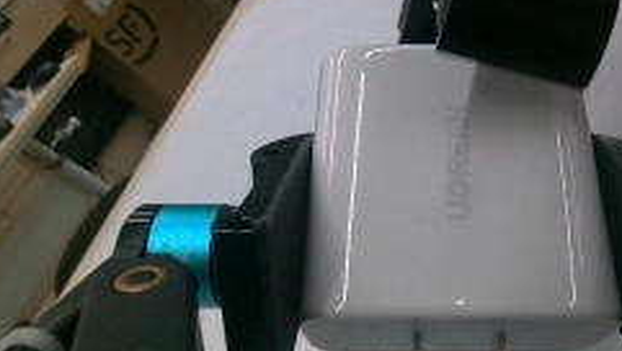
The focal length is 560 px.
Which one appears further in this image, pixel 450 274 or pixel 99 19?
pixel 99 19

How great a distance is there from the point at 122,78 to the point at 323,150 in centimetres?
271.1

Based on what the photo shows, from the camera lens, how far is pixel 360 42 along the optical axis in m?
0.40

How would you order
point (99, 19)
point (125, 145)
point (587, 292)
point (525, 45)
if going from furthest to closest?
point (125, 145) → point (99, 19) → point (525, 45) → point (587, 292)

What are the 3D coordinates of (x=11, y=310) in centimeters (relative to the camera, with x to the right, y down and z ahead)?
(-89.4, 41.1, 185.8)

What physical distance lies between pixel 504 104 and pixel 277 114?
0.33m

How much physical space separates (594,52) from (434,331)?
2.32 inches

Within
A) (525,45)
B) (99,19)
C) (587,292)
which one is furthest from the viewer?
(99,19)

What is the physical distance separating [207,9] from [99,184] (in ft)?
3.95

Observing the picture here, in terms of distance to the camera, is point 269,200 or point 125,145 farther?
point 125,145

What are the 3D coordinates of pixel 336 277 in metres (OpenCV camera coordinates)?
(0.004, 0.016, 0.088)

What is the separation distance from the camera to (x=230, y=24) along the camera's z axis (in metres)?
0.64

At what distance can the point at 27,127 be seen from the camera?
1.47 m

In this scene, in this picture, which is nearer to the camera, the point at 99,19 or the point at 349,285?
the point at 349,285

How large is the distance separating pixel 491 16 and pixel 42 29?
9.018ft

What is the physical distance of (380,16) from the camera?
0.40 meters

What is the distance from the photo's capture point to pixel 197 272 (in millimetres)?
82

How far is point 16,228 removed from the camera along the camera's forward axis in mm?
1880

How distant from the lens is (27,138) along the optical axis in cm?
146.4

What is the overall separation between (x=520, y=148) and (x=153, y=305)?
0.06 m

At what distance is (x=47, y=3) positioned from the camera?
2.53m

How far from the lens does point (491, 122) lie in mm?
95

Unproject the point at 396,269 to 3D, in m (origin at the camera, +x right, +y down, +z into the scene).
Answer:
(0.013, 0.015, 0.086)
